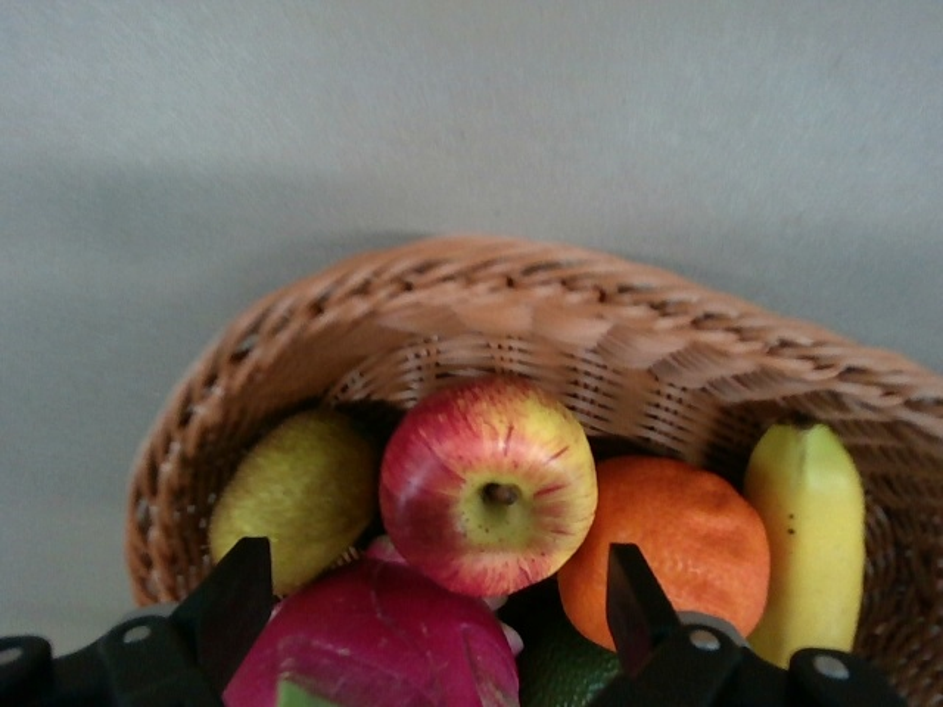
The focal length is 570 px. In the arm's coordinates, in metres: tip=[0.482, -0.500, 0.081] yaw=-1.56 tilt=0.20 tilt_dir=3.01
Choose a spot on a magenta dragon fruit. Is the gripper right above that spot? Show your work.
Magenta dragon fruit: pixel (376, 641)
Spot straight below the gripper: (442, 555)
Error right in the picture ≈ -0.020 m
Error up in the picture ≈ -0.025 m
Picture right, in the arm's axes = (cos(yaw), sin(yaw)) = (cos(-1.56), sin(-1.56)) = (0.011, -1.000)
Picture up, in the arm's axes = (-sin(yaw), cos(yaw)) = (1.000, 0.011)
Move = error right × picture right + error up × picture up = -0.020 × (0.011, -1.000) + (-0.025) × (1.000, 0.011) = (-0.025, 0.020) m
Goal = tip + move = (0.482, -0.500) + (-0.025, 0.020) = (0.457, -0.480) m
Distance to move = √((-0.025)² + 0.020²) = 0.032 m
Lined up (within 0.02 m)? 0.032 ≥ 0.02, so no
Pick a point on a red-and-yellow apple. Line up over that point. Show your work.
Red-and-yellow apple: pixel (486, 485)
Spot straight below the gripper: (442, 555)
Error right in the picture ≈ 0.013 m
Error up in the picture ≈ 0.021 m
Picture right, in the arm's axes = (cos(yaw), sin(yaw)) = (cos(-1.56), sin(-1.56)) = (0.011, -1.000)
Picture up, in the arm's axes = (-sin(yaw), cos(yaw)) = (1.000, 0.011)
Move = error right × picture right + error up × picture up = 0.013 × (0.011, -1.000) + 0.021 × (1.000, 0.011) = (0.021, -0.013) m
Goal = tip + move = (0.482, -0.500) + (0.021, -0.013) = (0.503, -0.513) m
Distance to move = √(0.021² + (-0.013)²) = 0.025 m
Lined up already (within 0.02 m)? 0.025 ≥ 0.02, so no
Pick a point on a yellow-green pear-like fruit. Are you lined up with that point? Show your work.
Yellow-green pear-like fruit: pixel (295, 492)
Spot straight below the gripper: (442, 555)
Error right in the picture ≈ -0.047 m
Error up in the picture ≈ 0.017 m
Picture right, in the arm's axes = (cos(yaw), sin(yaw)) = (cos(-1.56), sin(-1.56)) = (0.011, -1.000)
Picture up, in the arm's axes = (-sin(yaw), cos(yaw)) = (1.000, 0.011)
Move = error right × picture right + error up × picture up = -0.047 × (0.011, -1.000) + 0.017 × (1.000, 0.011) = (0.016, 0.047) m
Goal = tip + move = (0.482, -0.500) + (0.016, 0.047) = (0.498, -0.453) m
Distance to move = √(0.016² + 0.047²) = 0.050 m
Lined up (within 0.02 m)? 0.050 ≥ 0.02, so no
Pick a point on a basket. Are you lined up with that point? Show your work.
Basket: pixel (590, 301)
Spot straight below the gripper: (442, 555)
Error right in the picture ≈ 0.043 m
Error up in the picture ≈ 0.076 m
Picture right, in the arm's axes = (cos(yaw), sin(yaw)) = (cos(-1.56), sin(-1.56)) = (0.011, -1.000)
Picture up, in the arm's axes = (-sin(yaw), cos(yaw)) = (1.000, 0.011)
Move = error right × picture right + error up × picture up = 0.043 × (0.011, -1.000) + 0.076 × (1.000, 0.011) = (0.076, -0.042) m
Goal = tip + move = (0.482, -0.500) + (0.076, -0.042) = (0.558, -0.542) m
Distance to move = √(0.076² + (-0.042)²) = 0.087 m
Lined up (within 0.02 m)? 0.087 ≥ 0.02, so no
